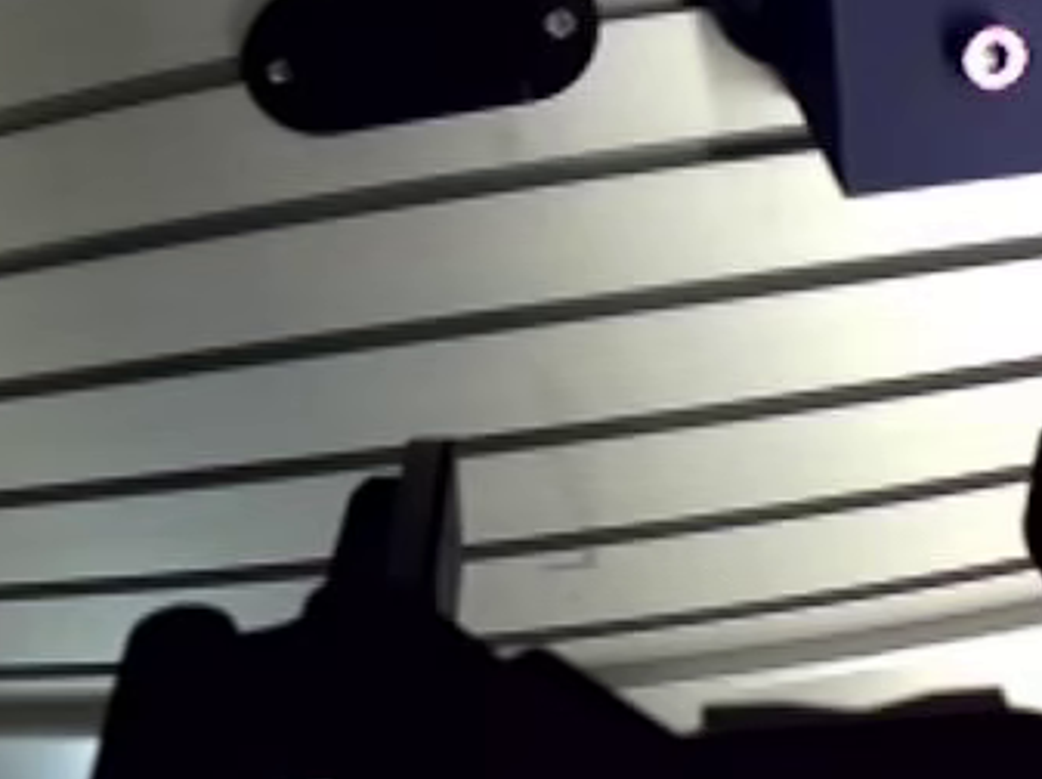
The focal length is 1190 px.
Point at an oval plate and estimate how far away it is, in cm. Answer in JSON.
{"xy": [422, 38], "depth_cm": 32.8}
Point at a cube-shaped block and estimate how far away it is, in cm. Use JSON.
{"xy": [941, 7], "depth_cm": 26.4}
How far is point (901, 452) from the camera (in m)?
0.42
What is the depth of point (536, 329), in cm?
39.4
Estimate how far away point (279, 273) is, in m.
0.38
